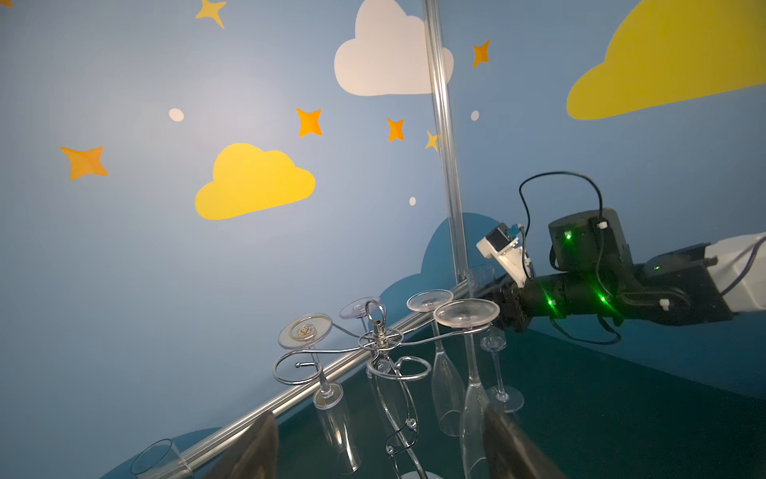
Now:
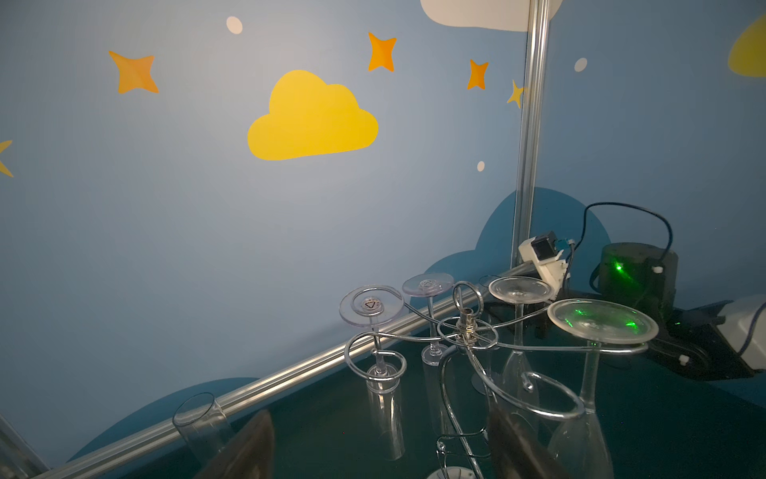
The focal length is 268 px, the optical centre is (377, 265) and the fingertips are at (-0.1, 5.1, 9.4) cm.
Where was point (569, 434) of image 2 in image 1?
[468, 409]
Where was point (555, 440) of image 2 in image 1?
[463, 417]
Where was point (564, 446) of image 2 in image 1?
[468, 421]
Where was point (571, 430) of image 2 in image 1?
[469, 406]
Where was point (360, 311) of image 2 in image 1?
[297, 338]
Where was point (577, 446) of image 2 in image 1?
[474, 418]
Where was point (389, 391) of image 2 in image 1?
[333, 405]
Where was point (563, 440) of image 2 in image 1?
[466, 416]
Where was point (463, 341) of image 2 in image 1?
[378, 346]
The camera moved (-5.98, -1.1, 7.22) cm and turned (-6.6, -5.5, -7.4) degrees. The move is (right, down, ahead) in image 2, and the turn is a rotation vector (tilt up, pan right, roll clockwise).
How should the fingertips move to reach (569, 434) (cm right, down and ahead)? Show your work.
In image 1: (468, 409)
Lens distortion: small
With the camera's turn undone = (468, 409) rotated by (6.6, 5.5, 7.4) degrees = (474, 387)
Parallax in x = 474 − 569 = -95 px
Pixels from centre = 474 − 377 = 97 px
Depth = (focal length × move right − pixels from centre × move ahead) ÷ parallax = (268 × (-5.98) − 97 × 7.22) ÷ (-95) = (-1602.64 − 700.34) ÷ (-95) = -2302.98 ÷ (-95) = 24.2 cm
Right of the camera ≈ 17.4 cm
Down from the camera ≈ 14.2 cm
From the fingertips = (right, down, depth) − fingertips = (17.4, 14.2, 24.2) − (-0.1, 5.1, 9.4) = (17.5, 9.1, 14.8) cm
Is that point where the fingertips would close? no
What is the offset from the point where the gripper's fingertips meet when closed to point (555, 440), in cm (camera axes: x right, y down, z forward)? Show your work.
In image 1: (463, 417)
Lens distortion: small
With the camera's turn undone = (463, 417) rotated by (6.6, 5.5, 7.4) degrees = (468, 394)
Parallax in x = 468 − 555 = -87 px
Pixels from centre = 468 − 377 = 91 px
Depth = (focal length × move right − pixels from centre × move ahead) ÷ parallax = (268 × (-5.98) − 91 × 7.22) ÷ (-87) = (-1602.64 − 657.02) ÷ (-87) = -2259.66 ÷ (-87) = 26.0 cm
Right of the camera ≈ 17.4 cm
Down from the camera ≈ 15.7 cm
From the fingertips = (right, down, depth) − fingertips = (17.4, 15.7, 26.0) − (-0.1, 5.1, 9.4) = (17.5, 10.6, 16.6) cm
Is that point where the fingertips would close? no
